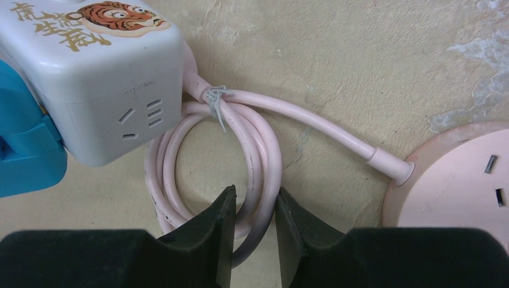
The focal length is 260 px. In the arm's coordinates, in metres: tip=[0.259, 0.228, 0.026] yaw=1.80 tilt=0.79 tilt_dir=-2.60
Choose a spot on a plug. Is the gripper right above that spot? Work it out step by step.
Plug: pixel (453, 194)
Where the gripper would land: (256, 193)
Error right in the image ~ 0.091 m
Error up in the image ~ 0.008 m
Image right, in the arm's axes = (cos(yaw), sin(yaw)) = (cos(1.80), sin(1.80)) = (-0.227, 0.974)
Image up, in the arm's axes = (-sin(yaw), cos(yaw)) = (-0.974, -0.227)
Move = error right * image right + error up * image up = 0.091 * (-0.227, 0.974) + 0.008 * (-0.974, -0.227) = (-0.028, 0.087) m
New position = tip + move = (0.259, 0.228) + (-0.028, 0.087) = (0.231, 0.315) m
Distance to move = sqrt((-0.028)**2 + 0.087**2) = 0.091 m
Lined up (within 0.02 m)? 0.091 >= 0.02, so no
